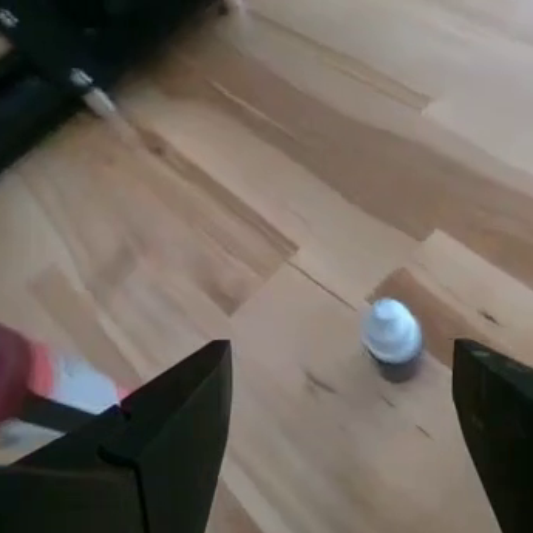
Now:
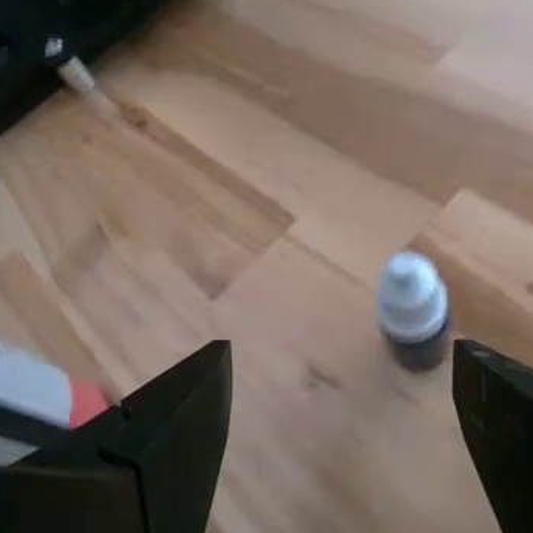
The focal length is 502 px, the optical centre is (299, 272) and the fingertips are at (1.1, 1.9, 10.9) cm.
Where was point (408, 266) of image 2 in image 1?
[391, 307]
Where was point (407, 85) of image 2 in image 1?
[398, 132]
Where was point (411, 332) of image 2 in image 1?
[390, 355]
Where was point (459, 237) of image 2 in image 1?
[432, 270]
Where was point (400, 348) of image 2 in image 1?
[383, 364]
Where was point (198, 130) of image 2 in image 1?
[211, 160]
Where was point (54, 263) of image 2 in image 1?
[86, 276]
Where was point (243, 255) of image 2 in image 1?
[253, 278]
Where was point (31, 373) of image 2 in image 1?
[92, 383]
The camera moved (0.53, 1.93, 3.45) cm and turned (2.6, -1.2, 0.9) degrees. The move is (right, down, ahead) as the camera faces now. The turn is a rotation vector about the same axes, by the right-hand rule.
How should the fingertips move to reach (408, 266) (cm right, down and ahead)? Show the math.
In image 1: (391, 307)
Lens distortion: small
With the camera's turn undone = (391, 307) rotated by (-2.6, 1.2, -0.9) degrees = (403, 329)
Parallax in y = 329 - 266 = 63 px
Pixels from centre = 329 - 272 = 57 px
Depth = (focal length · move down - pixels from centre · move ahead) / parallax = (502 · 1.93 - 57 · 3.45) / 63 = (968.86 - 196.65) / 63 = 772.21 / 63 = 12.3 cm
Right of the camera = (x - centre x) · depth / focal length = (408 - 299) · 12.3 / 502 = 2.7 cm
Down from the camera = (y - centre y) · depth / focal length = (266 - 272) · 12.3 / 502 = -0.1 cm
Offset = (right, down, depth) - fingertips = (2.7, -0.1, 12.3) - (1.1, 1.9, 10.9) = (1.6, -2.0, 1.4) cm
Would the fingertips close on that exact spot? no
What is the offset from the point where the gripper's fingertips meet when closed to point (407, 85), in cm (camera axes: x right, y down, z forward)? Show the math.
In image 1: (398, 132)
Lens distortion: small
With the camera's turn undone = (398, 132) rotated by (-2.6, 1.2, -0.9) degrees = (406, 154)
Parallax in y = 154 - 85 = 69 px
Pixels from centre = 154 - 272 = -118 px
Depth = (focal length · move down - pixels from centre · move ahead) / parallax = (502 · 1.93 - (-118) · 3.45) / 69 = (968.86 - (-407.1)) / 69 = 1375.96 / 69 = 19.9 cm
Right of the camera = (x - centre x) · depth / focal length = (407 - 299) · 19.9 / 502 = 4.3 cm
Down from the camera = (y - centre y) · depth / focal length = (85 - 272) · 19.9 / 502 = -7.4 cm
Offset = (right, down, depth) - fingertips = (4.3, -7.4, 19.9) - (1.1, 1.9, 10.9) = (3.2, -9.3, 9.0) cm
Would the fingertips close on that exact spot? no
